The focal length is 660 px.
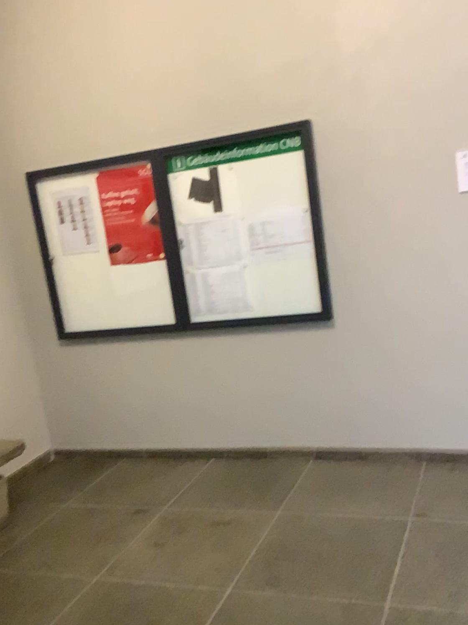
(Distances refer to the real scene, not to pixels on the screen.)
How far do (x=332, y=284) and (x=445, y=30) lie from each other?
1434 mm

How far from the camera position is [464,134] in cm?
343

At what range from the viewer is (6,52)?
4.35 m

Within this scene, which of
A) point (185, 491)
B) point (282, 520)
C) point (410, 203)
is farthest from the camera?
point (185, 491)

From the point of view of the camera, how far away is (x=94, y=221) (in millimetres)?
4375

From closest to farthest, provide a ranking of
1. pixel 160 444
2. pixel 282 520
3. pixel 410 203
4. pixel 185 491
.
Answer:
pixel 282 520, pixel 410 203, pixel 185 491, pixel 160 444

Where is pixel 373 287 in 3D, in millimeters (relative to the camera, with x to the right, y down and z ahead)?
(792, -140, 3760)

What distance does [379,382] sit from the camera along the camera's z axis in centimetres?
384

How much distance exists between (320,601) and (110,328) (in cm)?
241

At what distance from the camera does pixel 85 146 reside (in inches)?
168

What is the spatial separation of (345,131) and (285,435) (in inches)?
72.6

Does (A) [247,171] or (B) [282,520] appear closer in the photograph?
(B) [282,520]

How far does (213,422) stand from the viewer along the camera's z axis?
14.1ft

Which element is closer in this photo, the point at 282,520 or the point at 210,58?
the point at 282,520

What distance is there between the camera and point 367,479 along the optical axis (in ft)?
12.0

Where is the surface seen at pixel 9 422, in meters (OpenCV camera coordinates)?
(-1.52, 0.75, 4.53)

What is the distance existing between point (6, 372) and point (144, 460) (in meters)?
1.10

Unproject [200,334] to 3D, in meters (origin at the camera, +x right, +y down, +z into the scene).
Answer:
(-0.21, 0.14, 4.21)

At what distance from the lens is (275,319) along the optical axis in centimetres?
401

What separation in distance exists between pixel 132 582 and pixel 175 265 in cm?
192

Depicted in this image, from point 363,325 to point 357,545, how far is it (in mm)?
1294

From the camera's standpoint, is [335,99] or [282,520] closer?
[282,520]

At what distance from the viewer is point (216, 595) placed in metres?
2.78
